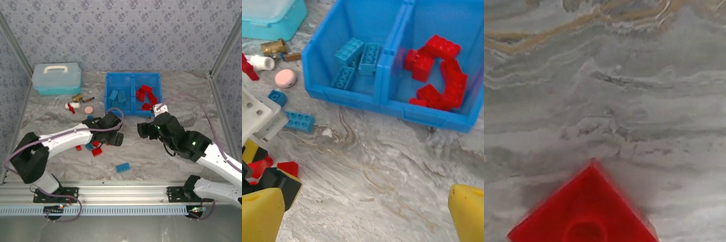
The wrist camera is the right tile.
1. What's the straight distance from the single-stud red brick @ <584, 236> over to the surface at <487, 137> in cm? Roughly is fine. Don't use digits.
Five centimetres
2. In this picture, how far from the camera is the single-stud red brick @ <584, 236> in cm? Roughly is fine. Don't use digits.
Thirteen centimetres
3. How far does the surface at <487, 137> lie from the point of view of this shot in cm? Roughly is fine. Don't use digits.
Fifteen centimetres
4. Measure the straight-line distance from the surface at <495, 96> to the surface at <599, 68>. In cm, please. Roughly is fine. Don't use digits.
Four centimetres
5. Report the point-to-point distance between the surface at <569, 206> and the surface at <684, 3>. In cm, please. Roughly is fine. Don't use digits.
Seven centimetres
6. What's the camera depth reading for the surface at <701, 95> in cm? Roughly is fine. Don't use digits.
Fifteen centimetres
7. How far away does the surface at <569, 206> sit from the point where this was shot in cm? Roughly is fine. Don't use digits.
Thirteen centimetres
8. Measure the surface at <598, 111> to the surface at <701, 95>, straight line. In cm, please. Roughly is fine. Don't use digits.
Three centimetres
